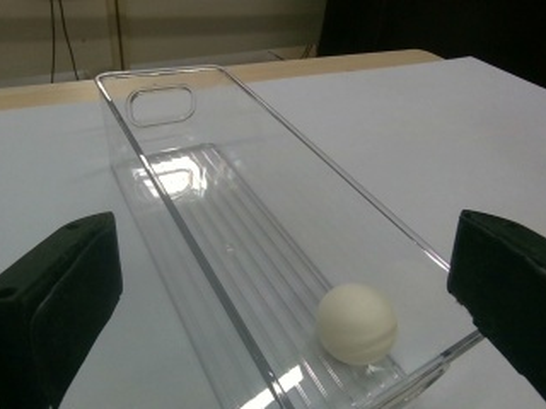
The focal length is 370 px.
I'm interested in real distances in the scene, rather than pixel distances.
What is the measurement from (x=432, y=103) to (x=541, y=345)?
18.82 inches

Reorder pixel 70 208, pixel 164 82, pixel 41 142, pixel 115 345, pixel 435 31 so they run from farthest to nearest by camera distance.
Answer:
1. pixel 435 31
2. pixel 41 142
3. pixel 164 82
4. pixel 70 208
5. pixel 115 345

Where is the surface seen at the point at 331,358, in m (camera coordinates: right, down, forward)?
(0.031, 0.084, 0.202)

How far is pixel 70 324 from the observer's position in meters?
0.067

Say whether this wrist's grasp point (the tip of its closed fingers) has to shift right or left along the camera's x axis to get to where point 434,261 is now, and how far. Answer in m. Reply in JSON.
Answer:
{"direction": "right", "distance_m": 0.071}

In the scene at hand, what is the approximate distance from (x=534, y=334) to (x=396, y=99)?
0.456 metres

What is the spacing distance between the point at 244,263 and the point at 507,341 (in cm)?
17.5

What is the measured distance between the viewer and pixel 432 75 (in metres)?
0.576

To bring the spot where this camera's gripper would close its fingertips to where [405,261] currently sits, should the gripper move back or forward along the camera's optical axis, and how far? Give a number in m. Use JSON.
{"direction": "forward", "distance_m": 0.074}

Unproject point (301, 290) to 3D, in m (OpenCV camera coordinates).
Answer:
(0.017, 0.054, 0.233)

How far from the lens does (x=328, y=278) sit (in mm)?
244

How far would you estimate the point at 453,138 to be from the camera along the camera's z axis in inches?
16.89

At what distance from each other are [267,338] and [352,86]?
386 mm

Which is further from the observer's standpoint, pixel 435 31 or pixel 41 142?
pixel 435 31

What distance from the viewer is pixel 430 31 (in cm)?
121.2

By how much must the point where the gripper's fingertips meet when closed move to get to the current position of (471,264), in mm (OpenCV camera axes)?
(45, 7, -24)

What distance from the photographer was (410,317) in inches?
8.23

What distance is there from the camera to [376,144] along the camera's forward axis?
39.3 centimetres

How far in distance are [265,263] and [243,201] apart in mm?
61

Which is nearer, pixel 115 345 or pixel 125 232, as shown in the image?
pixel 115 345

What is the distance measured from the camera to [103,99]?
0.233 meters

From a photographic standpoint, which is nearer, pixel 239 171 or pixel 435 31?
pixel 239 171

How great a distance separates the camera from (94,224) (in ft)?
0.265

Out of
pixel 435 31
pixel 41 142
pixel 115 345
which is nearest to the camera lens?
pixel 115 345

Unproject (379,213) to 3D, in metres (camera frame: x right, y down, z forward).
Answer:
(0.053, 0.005, 0.191)

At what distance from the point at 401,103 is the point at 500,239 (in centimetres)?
43.6

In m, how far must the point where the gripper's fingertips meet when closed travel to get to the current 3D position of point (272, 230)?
0.154
